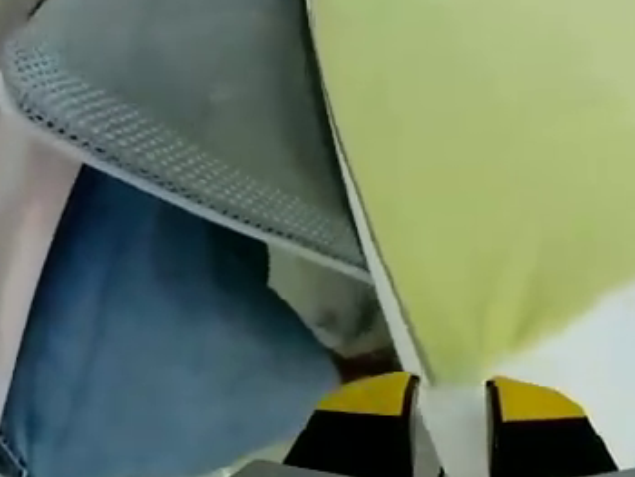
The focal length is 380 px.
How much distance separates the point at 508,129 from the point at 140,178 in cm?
16.9

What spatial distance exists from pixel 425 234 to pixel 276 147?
0.087 meters

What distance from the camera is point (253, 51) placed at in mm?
220

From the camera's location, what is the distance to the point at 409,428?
0.083 metres

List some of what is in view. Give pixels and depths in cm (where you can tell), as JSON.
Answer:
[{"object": "shirt", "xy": [550, 109], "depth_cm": 16.8}, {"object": "mesh panel", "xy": [185, 91]}]

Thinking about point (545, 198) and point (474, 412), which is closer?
point (474, 412)

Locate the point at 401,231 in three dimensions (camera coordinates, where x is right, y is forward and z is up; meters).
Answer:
(0.038, 0.171, 0.003)

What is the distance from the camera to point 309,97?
248mm

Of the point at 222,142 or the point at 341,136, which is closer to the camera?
the point at 222,142

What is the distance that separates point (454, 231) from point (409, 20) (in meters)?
0.173

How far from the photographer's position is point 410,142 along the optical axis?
191 millimetres

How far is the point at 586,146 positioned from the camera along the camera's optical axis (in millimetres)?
151

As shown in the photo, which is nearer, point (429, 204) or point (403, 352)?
point (403, 352)

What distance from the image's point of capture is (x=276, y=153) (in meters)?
0.190

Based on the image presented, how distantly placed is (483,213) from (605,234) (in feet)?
0.186

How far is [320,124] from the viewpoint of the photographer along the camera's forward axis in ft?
0.793

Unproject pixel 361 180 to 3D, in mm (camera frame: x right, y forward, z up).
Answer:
(22, 192, 29)

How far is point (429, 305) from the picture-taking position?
0.152 m
